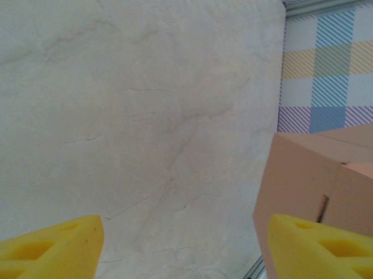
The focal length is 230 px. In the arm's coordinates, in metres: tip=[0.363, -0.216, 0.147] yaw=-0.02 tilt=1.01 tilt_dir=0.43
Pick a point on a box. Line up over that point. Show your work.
Box: at (303, 181)
Spot straight below the gripper: (40, 181)
Error right in the image ≈ 0.092 m
Error up in the image ≈ 0.003 m
Image right, in the arm's axes = (cos(yaw), sin(yaw)) = (cos(-0.02), sin(-0.02)) = (1.000, -0.020)
Image up, in the arm's axes = (-sin(yaw), cos(yaw)) = (0.020, 1.000)
Move = error right * image right + error up * image up = 0.092 * (1.000, -0.020) + 0.003 * (0.020, 1.000) = (0.092, 0.001) m
New position = tip + move = (0.363, -0.216) + (0.092, 0.001) = (0.455, -0.215) m
Length of the move = sqrt(0.092^2 + 0.001^2) = 0.092 m
Lined up before moving (within 0.02 m)? 0.092 >= 0.02, so no
